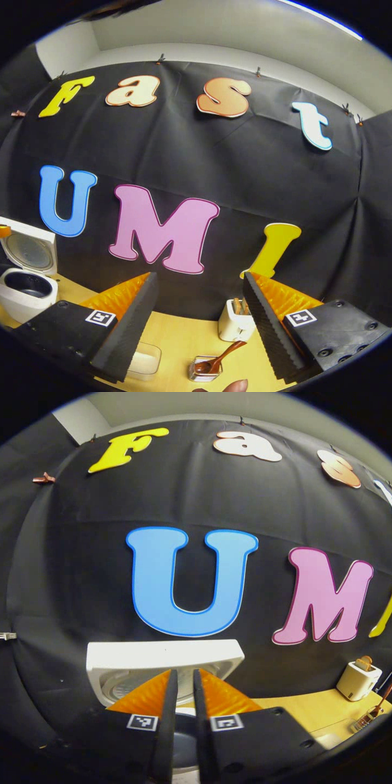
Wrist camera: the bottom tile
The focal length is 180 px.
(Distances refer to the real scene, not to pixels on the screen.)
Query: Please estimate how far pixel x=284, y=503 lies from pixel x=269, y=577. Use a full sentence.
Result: As the crow flies, pixel x=284, y=503 to pixel x=269, y=577 is 0.25 m.
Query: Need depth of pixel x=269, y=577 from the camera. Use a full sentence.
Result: The camera's distance to pixel x=269, y=577 comes out to 0.41 m.
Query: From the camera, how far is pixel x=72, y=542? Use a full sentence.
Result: By my estimate, pixel x=72, y=542 is 0.44 m from the camera.
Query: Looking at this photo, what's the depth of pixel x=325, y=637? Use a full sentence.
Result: From where the picture was taken, pixel x=325, y=637 is about 0.41 m away.
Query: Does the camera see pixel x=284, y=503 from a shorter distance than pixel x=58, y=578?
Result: yes
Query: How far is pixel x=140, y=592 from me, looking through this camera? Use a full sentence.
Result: From the lens, pixel x=140, y=592 is about 0.44 m away.
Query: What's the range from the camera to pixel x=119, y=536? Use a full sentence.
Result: Relative to the camera, pixel x=119, y=536 sits at a depth of 0.43 m.
